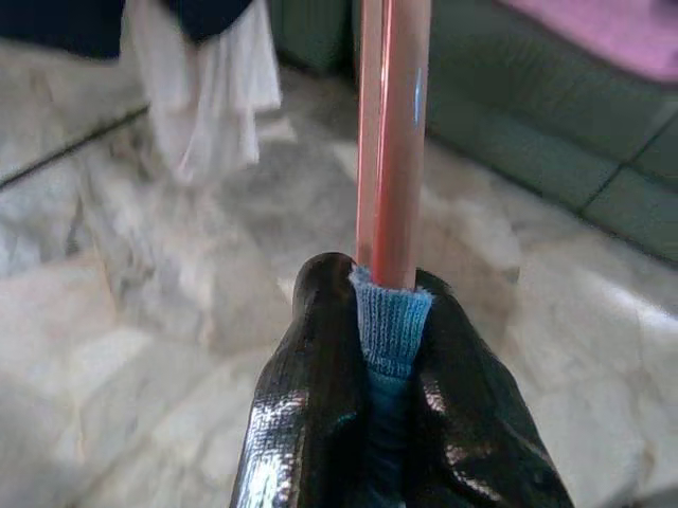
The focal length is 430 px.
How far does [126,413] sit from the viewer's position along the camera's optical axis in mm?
730

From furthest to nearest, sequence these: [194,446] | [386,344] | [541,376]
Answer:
1. [541,376]
2. [194,446]
3. [386,344]

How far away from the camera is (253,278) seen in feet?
2.937

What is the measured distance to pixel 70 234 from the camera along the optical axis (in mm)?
912

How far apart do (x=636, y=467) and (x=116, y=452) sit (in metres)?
0.934

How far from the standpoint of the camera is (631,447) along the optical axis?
0.804m

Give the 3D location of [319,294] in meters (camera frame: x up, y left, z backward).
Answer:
(-0.007, 0.003, -0.069)

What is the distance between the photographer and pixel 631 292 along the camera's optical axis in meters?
0.988

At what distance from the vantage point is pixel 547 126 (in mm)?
920

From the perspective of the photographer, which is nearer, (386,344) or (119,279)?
(386,344)

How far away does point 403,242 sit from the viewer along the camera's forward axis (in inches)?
2.66

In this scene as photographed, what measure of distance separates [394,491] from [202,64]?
0.740 m

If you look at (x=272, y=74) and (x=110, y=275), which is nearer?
(x=272, y=74)

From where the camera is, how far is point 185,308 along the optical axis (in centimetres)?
84.6

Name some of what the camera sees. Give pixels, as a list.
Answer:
- pink hanger (392,138)

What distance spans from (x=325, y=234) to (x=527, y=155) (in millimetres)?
522

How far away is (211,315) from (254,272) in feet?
0.418

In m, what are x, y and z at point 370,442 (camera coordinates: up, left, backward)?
(-0.029, -0.005, -0.064)
